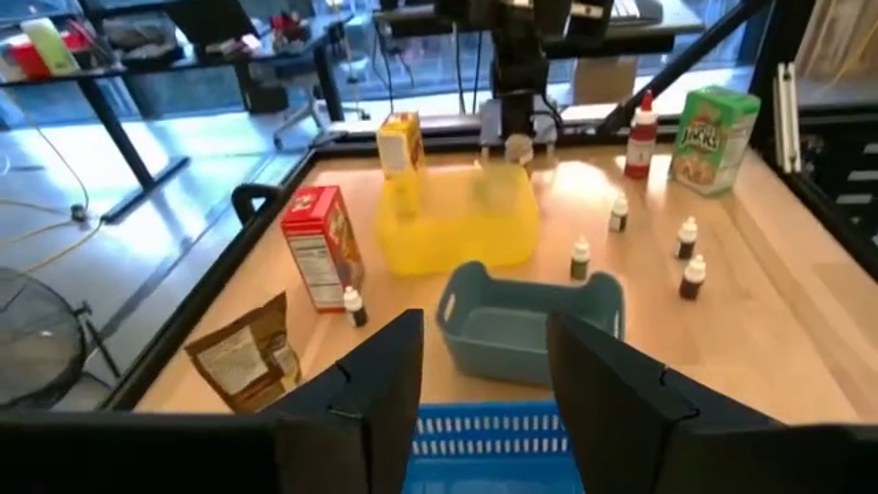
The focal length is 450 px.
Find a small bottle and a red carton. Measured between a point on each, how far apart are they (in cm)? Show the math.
Small bottle: at (696, 268), depth ≈ 42.6 cm
Red carton: at (316, 224), depth ≈ 42.0 cm
Difference across the image ≈ 36.7 cm
Depth difference = 42.6 - 42.0 = 0.6 cm
Distance = √(difference across the image² + depth difference²) = √(36.7² + 0.6²) = 36.7 cm
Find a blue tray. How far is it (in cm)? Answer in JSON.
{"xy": [489, 446], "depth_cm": 33.0}
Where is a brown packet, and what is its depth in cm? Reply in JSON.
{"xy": [242, 357], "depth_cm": 35.6}
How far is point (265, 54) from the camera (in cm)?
187.4
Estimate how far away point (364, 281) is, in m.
0.527
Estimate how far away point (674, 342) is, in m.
0.407
